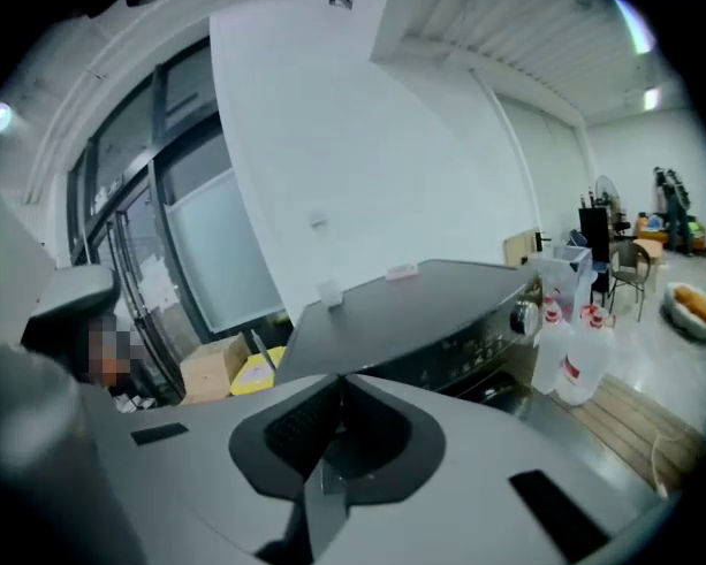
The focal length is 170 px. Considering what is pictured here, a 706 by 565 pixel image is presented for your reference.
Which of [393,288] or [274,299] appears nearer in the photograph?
[393,288]

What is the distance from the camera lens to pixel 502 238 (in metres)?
1.116

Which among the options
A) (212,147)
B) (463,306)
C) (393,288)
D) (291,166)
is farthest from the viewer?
(212,147)

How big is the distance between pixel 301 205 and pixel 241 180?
39.5 centimetres

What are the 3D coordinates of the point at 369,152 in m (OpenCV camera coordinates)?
(0.100, -0.769, 0.892)

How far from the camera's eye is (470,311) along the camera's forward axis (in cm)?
26.3

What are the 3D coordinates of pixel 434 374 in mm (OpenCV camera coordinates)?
(125, 138, 231)

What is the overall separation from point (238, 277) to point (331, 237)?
2.743ft

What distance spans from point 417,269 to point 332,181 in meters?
0.692

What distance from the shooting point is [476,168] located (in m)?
0.997

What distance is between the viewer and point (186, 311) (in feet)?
3.649

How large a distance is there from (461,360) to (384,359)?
127mm

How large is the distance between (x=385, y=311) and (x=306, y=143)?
40.82 inches

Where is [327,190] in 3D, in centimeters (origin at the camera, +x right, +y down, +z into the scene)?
(-13.9, -51.9, 90.8)

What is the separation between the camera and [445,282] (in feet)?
1.383

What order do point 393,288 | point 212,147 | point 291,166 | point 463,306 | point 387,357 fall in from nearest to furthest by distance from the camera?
point 387,357, point 463,306, point 393,288, point 291,166, point 212,147

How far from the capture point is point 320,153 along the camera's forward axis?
0.859 meters

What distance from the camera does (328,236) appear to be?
959 millimetres

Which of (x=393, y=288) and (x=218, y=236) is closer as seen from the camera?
(x=393, y=288)

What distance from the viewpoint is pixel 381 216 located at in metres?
0.973

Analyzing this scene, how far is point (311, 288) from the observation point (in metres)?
0.998

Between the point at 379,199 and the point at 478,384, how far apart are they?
3.190 feet

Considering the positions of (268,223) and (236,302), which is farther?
(236,302)
